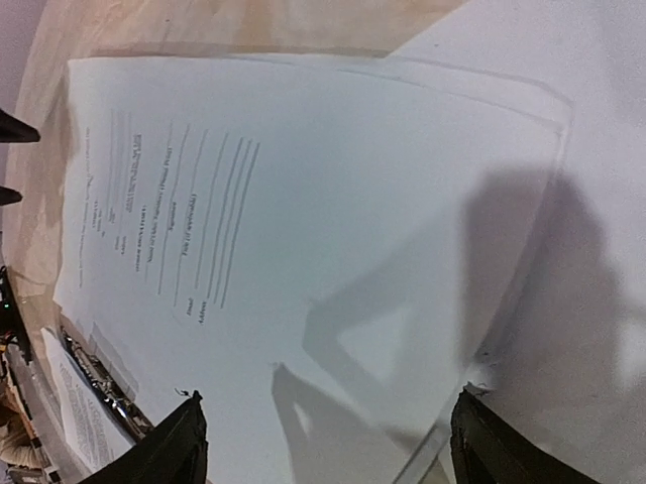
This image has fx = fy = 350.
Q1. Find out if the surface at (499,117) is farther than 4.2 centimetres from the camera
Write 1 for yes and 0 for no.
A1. 1

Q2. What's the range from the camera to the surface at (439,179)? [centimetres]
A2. Looks like 9.5 centimetres.

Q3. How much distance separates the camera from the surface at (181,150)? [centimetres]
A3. Roughly 14.8 centimetres.

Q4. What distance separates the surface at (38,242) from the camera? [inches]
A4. I'd say 11.7 inches.

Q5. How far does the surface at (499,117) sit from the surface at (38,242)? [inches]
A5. 17.0 inches or so.

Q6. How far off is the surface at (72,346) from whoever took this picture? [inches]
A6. Somewhere near 9.7 inches.

